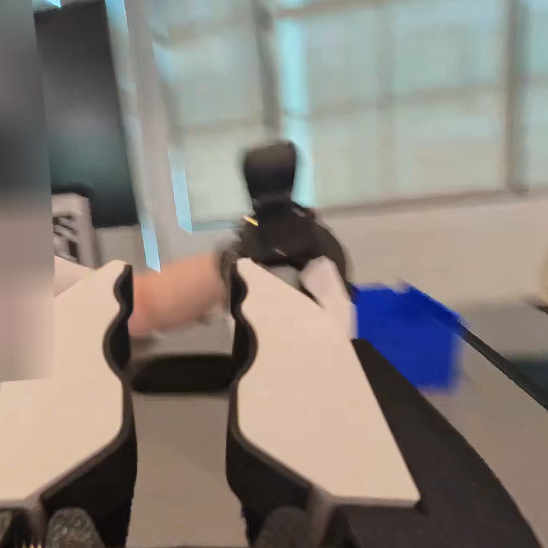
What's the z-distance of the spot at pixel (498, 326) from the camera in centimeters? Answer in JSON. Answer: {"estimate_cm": 88.0}
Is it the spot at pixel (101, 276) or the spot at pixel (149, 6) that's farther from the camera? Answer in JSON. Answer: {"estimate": "spot at pixel (149, 6)"}
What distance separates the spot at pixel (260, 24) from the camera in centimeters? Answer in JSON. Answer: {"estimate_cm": 294.6}
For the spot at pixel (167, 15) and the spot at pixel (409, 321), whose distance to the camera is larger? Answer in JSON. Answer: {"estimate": "spot at pixel (167, 15)"}
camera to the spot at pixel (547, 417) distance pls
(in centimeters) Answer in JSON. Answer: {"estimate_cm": 57.8}
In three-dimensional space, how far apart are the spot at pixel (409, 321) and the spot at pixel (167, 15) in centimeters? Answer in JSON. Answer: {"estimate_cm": 296.7}
